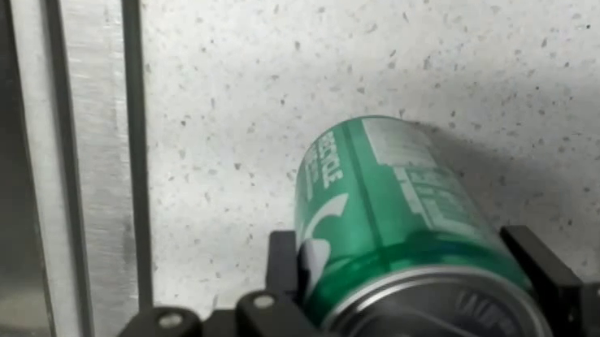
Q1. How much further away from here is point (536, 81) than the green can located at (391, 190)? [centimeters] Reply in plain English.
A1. About 6.4 cm.

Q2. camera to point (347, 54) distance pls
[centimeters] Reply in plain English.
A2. 22.0 cm or so.

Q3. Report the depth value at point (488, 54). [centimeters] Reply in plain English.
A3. I'd say 21.7 cm.

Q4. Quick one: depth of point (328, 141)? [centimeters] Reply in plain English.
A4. 20.0 cm.

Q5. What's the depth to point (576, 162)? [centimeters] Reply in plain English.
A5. It's about 23.0 cm away.

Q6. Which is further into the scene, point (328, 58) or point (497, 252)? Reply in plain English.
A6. Point (328, 58) is farther.

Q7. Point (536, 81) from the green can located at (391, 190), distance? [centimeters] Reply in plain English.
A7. Somewhere around 9.7 cm.

